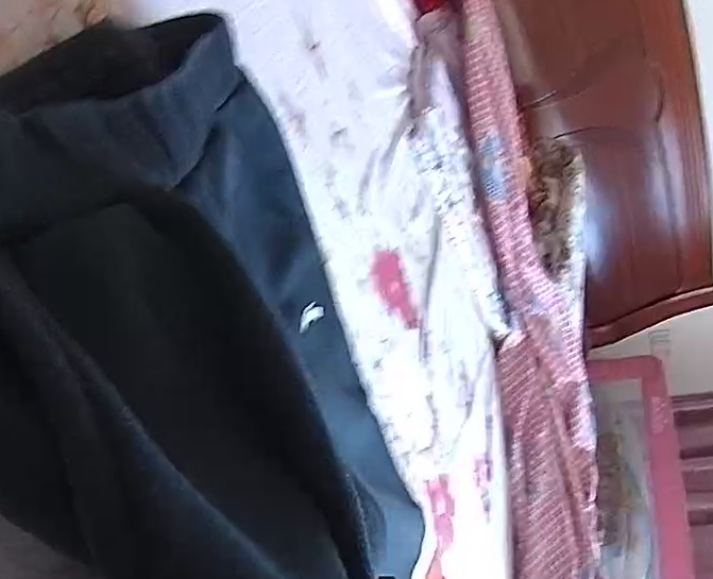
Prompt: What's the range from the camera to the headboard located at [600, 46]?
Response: 1.64 m

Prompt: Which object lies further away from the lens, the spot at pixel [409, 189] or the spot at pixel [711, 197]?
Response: the spot at pixel [711, 197]

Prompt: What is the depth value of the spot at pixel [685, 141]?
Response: 1.81 m

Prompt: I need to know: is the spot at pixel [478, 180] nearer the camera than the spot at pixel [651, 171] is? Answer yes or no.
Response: yes

